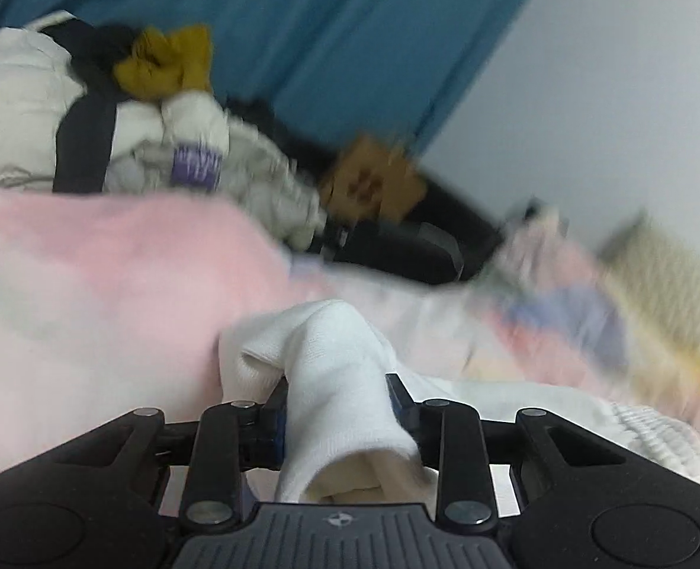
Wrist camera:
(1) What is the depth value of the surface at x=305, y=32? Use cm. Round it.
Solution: 134 cm.
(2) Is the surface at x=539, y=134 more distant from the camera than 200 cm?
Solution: No.
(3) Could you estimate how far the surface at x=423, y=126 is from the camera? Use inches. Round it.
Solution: 73 in.
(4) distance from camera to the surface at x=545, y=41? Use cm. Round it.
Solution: 151 cm.
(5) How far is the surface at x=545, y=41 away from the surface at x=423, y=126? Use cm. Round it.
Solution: 67 cm.
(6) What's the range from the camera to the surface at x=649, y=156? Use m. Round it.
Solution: 1.21 m.
